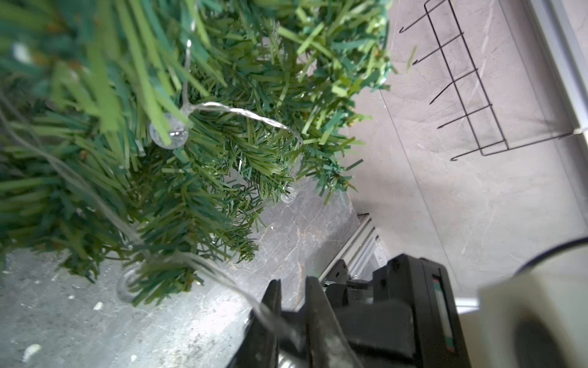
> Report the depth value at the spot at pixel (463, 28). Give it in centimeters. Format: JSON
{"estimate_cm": 42.6}
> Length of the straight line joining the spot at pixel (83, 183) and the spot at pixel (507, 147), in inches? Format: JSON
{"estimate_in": 25.7}
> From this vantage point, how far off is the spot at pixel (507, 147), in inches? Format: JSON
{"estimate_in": 17.2}
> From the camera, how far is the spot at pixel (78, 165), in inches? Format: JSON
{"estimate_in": 3.5}
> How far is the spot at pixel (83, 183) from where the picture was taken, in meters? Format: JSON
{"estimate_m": 0.089}
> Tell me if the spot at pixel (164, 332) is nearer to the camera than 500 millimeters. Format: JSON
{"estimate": true}
